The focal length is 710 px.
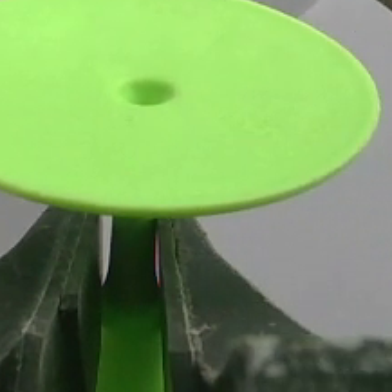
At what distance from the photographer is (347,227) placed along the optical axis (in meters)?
0.930

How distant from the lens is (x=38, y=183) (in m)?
0.092

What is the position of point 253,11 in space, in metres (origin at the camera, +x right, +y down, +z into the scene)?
(0.011, -0.035, 0.132)

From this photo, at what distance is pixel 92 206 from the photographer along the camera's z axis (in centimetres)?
9.0

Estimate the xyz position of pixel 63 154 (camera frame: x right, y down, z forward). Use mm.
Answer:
(-18, -6, 97)

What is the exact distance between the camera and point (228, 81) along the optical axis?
0.114 m

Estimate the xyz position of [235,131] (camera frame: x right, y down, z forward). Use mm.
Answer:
(6, -10, 105)

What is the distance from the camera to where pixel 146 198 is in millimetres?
92

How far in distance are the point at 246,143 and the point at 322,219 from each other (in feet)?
2.809

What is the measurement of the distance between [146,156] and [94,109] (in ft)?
0.044

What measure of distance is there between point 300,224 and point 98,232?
2.783 ft

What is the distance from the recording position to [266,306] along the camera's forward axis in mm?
87

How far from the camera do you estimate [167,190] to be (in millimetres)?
93

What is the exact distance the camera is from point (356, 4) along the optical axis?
98.5cm

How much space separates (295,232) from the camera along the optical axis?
951 millimetres
